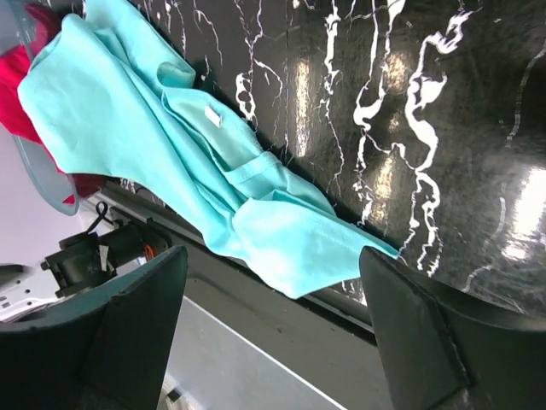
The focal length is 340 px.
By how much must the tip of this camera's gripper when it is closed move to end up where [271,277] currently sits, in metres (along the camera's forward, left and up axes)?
(0.182, 0.003, -0.048)

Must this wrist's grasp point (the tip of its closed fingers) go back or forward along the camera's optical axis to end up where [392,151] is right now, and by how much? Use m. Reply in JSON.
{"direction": "forward", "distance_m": 0.101}

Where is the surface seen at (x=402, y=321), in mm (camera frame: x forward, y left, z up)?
(101, -38, -34)

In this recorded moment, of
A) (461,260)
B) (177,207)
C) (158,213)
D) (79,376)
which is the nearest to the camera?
(79,376)

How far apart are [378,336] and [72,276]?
0.502 metres

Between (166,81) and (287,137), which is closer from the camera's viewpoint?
(287,137)

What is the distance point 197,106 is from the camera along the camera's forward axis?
14.30 inches

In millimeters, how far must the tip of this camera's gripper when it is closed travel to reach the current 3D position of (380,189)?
150

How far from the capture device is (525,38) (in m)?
0.179

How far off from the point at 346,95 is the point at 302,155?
0.070 meters

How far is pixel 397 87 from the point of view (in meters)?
0.231

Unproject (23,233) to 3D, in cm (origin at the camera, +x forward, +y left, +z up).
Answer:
(73.4, 56.3, -5.5)

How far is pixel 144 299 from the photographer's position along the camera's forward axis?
0.101 metres

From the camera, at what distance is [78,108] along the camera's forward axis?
460 mm

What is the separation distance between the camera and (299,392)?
45.3cm

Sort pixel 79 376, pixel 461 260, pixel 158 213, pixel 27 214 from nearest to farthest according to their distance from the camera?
pixel 79 376 → pixel 461 260 → pixel 158 213 → pixel 27 214

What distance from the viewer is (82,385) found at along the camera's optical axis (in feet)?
0.228

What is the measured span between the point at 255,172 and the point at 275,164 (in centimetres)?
2.4

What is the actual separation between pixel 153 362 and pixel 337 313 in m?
0.280

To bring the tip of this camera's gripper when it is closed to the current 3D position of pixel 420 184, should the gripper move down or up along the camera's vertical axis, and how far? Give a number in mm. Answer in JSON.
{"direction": "up", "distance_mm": 37}

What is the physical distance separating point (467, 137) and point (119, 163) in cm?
46.7

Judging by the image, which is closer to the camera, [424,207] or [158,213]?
[424,207]

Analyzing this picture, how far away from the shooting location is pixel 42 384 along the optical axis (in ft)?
0.197

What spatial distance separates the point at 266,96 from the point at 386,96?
0.115 m

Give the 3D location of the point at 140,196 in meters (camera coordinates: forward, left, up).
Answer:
(0.565, 0.231, 0.020)

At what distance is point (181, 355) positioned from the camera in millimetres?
714

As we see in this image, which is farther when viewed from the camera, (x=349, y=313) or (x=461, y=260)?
(x=349, y=313)
